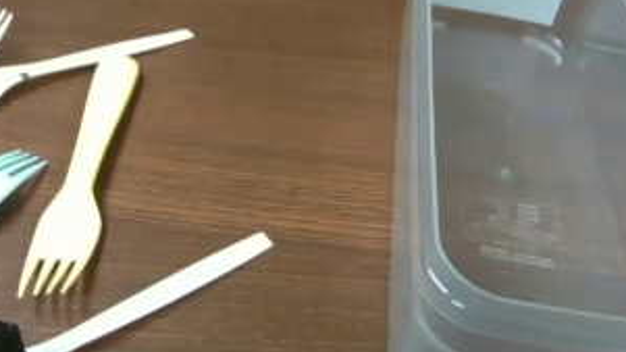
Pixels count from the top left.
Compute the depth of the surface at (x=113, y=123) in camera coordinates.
Approx. 338 mm

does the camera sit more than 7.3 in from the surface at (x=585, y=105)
Yes

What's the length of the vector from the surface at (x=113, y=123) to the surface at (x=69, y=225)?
Approx. 65 mm

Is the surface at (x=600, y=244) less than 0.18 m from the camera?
No

